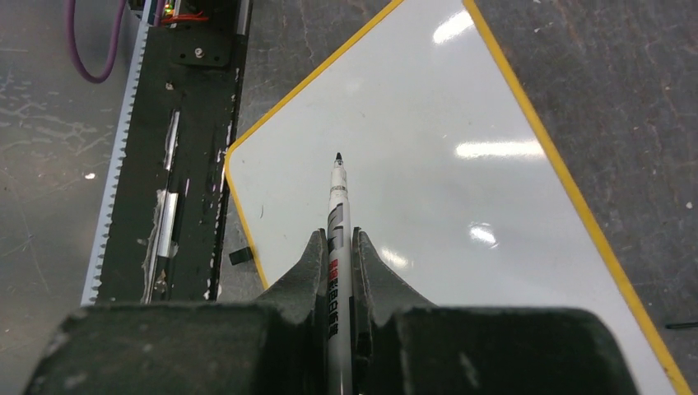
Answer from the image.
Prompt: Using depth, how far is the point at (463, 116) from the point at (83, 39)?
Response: About 18.1 in

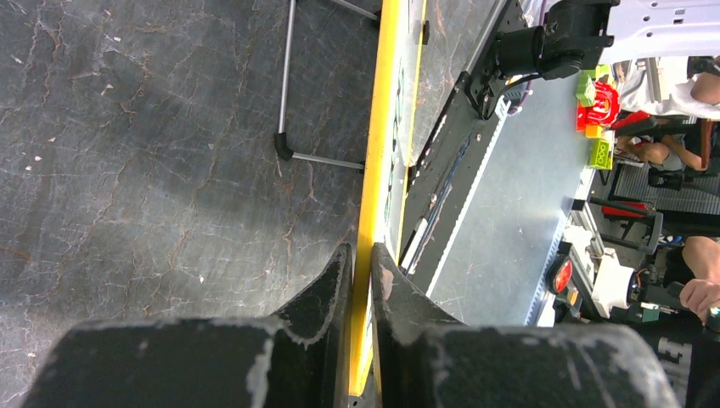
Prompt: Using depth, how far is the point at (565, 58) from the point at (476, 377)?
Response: About 20.6 in

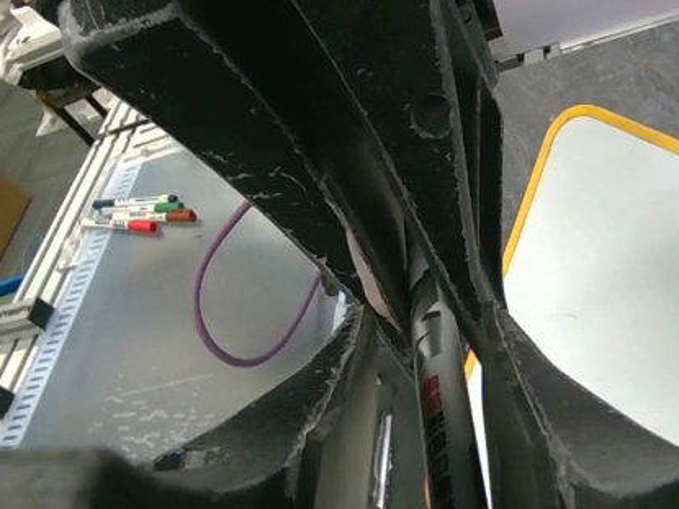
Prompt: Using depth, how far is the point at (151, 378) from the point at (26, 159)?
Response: About 119.0 in

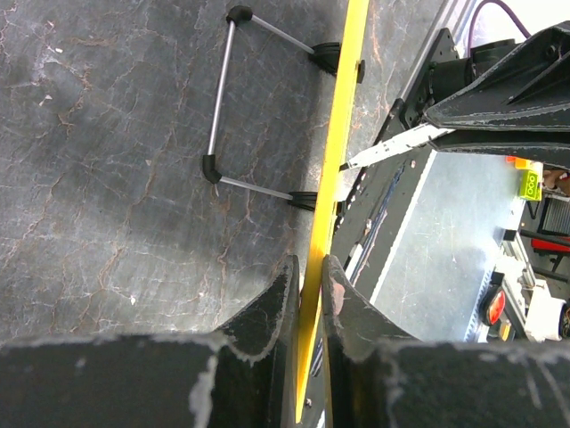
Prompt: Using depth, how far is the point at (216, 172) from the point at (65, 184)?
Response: About 4.5 in

